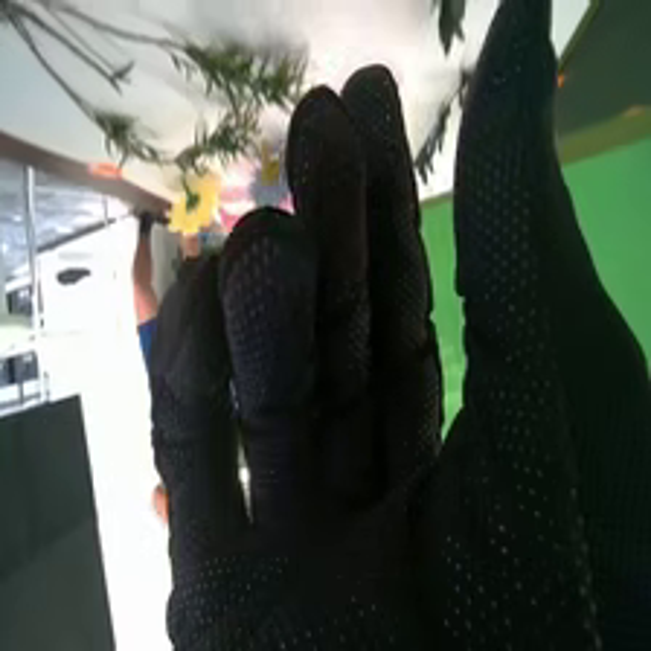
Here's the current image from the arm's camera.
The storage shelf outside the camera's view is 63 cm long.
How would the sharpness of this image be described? Somewhat blurry and soft
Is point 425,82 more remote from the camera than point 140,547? No.
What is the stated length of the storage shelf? The storage shelf is stated to be 63 cm long.
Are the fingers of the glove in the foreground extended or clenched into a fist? Mostly extended
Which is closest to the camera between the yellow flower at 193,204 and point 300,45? Point 300,45.
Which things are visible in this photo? A dark dotted glove, a yellow flower, other colourful blooms, green sprigs, a pale surface, a bright green area and part of a person's arm are visible.
